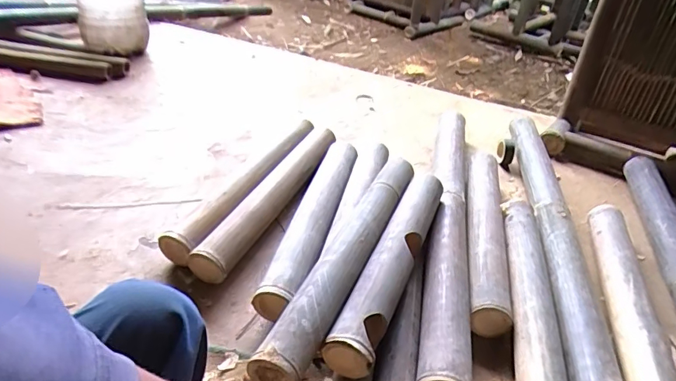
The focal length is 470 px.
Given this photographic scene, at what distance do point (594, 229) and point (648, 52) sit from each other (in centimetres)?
57.9

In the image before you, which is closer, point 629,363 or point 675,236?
point 629,363

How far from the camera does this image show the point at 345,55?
2.395 meters

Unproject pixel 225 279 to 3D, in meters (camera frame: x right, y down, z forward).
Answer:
(-0.206, 0.162, 0.851)

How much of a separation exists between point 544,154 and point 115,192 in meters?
1.098

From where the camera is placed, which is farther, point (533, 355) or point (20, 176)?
point (20, 176)

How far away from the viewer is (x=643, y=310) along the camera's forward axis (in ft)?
2.598

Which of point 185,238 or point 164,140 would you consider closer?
point 185,238

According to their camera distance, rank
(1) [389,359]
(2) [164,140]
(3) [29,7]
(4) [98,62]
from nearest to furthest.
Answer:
(1) [389,359] → (2) [164,140] → (4) [98,62] → (3) [29,7]

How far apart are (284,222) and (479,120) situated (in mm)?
943

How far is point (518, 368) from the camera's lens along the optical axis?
0.723 meters

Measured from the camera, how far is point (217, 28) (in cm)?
236.0

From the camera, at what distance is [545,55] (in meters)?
2.639

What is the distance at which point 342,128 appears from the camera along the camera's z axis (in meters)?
1.442

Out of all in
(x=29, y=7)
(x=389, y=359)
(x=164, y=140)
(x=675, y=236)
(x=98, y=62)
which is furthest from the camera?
(x=29, y=7)

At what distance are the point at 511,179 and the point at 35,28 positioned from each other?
1.700 metres

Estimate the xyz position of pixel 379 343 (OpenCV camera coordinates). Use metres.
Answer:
(0.062, 0.229, 0.700)

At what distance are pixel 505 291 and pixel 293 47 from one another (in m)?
1.890

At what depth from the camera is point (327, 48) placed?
2461mm

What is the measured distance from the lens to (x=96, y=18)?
1.533 metres

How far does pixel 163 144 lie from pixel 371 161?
560mm

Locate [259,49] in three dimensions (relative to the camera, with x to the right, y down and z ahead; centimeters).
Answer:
(-31.3, -56.3, 186.1)

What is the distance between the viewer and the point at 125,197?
1.071 m
